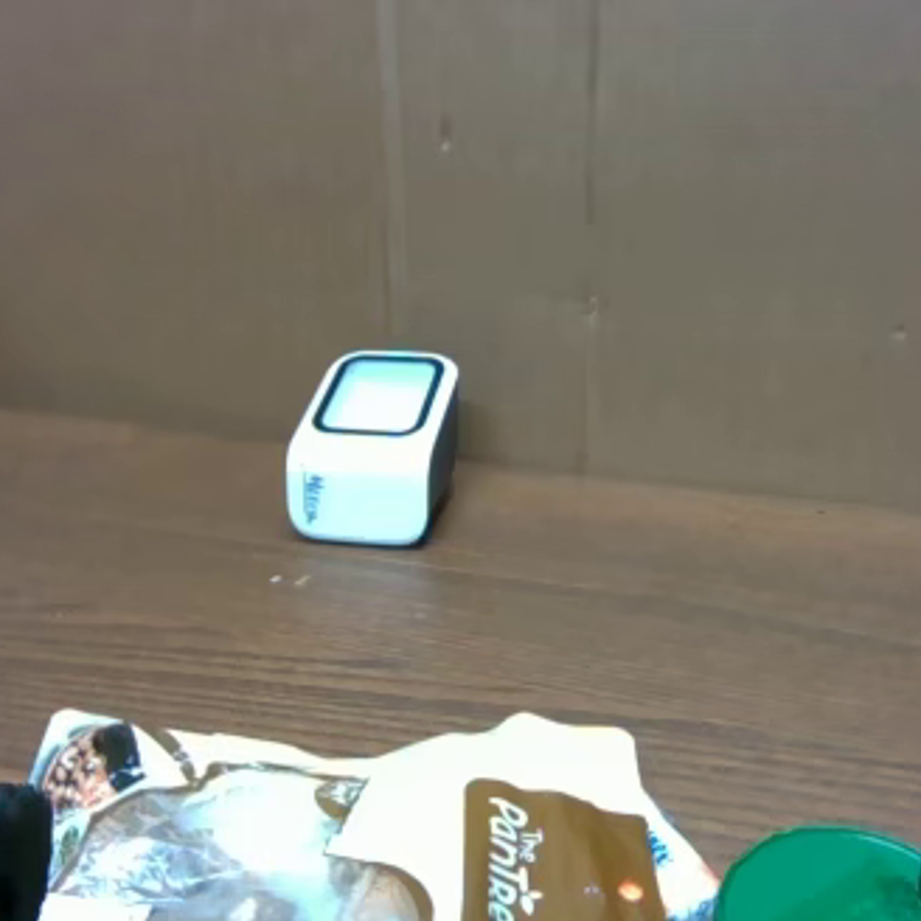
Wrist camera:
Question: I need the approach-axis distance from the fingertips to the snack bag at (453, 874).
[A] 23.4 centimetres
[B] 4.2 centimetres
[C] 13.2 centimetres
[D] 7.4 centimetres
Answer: C

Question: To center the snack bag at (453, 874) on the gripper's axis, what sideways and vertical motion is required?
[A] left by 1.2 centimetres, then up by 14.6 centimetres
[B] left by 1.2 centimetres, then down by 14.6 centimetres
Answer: B

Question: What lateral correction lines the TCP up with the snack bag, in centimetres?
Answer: Left by 1.2 centimetres.

